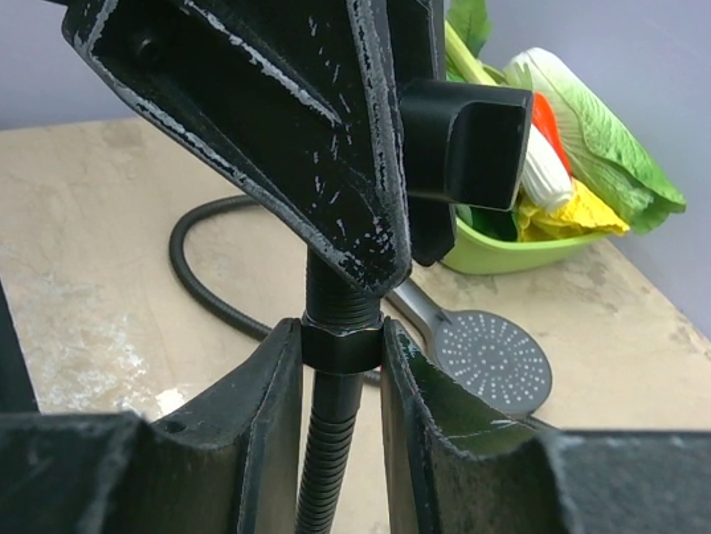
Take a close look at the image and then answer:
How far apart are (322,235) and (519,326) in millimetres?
500

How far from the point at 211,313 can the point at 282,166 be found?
37.4 centimetres

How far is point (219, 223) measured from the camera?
1.744 feet

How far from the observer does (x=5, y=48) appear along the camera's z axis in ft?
1.659

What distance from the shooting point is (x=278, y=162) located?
4.38 inches

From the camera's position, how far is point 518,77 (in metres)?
0.676

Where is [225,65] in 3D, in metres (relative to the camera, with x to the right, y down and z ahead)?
(-0.027, -0.043, 0.109)

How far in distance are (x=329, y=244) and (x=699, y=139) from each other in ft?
2.203

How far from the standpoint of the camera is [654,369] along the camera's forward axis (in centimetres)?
59.5

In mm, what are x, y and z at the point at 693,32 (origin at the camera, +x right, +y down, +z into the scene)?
(387, -269, 597)

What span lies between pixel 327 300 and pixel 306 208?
0.097ft

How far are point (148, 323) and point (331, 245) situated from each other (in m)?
0.372

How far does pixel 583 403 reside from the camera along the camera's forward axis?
0.529m

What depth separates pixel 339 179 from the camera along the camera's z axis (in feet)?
0.350

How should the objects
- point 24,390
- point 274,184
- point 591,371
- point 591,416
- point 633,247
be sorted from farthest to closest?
point 633,247, point 591,371, point 591,416, point 24,390, point 274,184

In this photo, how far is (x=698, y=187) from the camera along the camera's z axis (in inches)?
24.94

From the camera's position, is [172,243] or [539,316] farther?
[539,316]

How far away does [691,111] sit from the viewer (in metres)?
0.618

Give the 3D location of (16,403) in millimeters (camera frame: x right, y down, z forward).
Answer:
(-247, 99, 371)

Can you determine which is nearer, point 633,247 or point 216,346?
point 216,346

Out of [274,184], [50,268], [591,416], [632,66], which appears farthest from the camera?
[632,66]

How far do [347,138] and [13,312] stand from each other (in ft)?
1.354
